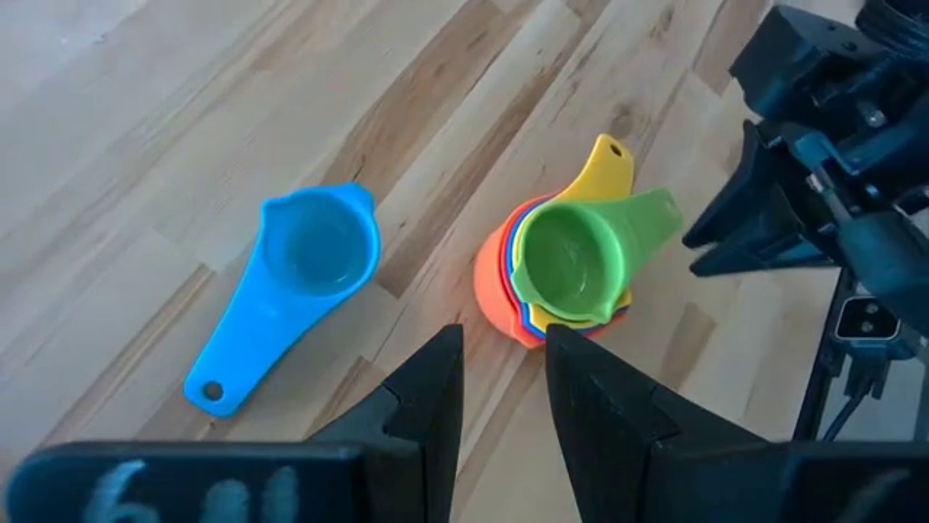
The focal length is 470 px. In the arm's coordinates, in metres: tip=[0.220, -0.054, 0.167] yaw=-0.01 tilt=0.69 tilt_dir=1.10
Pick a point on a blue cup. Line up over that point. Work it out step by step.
Blue cup: at (311, 266)
Spot straight below the gripper: (379, 373)
Error right in the image ~ -0.043 m
Error up in the image ~ 0.060 m
Image right, in the arm's axes = (cos(yaw), sin(yaw)) = (cos(-0.01), sin(-0.01)) = (1.000, -0.010)
Image up, in the arm's axes = (-sin(yaw), cos(yaw)) = (0.010, 1.000)
Move = error right * image right + error up * image up = -0.043 * (1.000, -0.010) + 0.060 * (0.010, 1.000) = (-0.042, 0.060) m
New position = tip + move = (0.220, -0.054) + (-0.042, 0.060) = (0.178, 0.006) m
Distance to move = sqrt((-0.042)**2 + 0.060**2) = 0.073 m
Lined up before moving (within 0.02 m)? 0.073 >= 0.02, so no
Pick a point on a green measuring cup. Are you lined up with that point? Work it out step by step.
Green measuring cup: at (588, 241)
Spot straight below the gripper: (379, 373)
Error right in the image ~ 0.111 m
Error up in the image ~ 0.076 m
Image right, in the arm's axes = (cos(yaw), sin(yaw)) = (cos(-0.01), sin(-0.01)) = (1.000, -0.010)
Image up, in the arm's axes = (-sin(yaw), cos(yaw)) = (0.010, 1.000)
Move = error right * image right + error up * image up = 0.111 * (1.000, -0.010) + 0.076 * (0.010, 1.000) = (0.112, 0.075) m
New position = tip + move = (0.220, -0.054) + (0.112, 0.075) = (0.332, 0.021) m
Distance to move = sqrt(0.112**2 + 0.075**2) = 0.135 m
Lined up (within 0.02 m)? 0.135 >= 0.02, so no
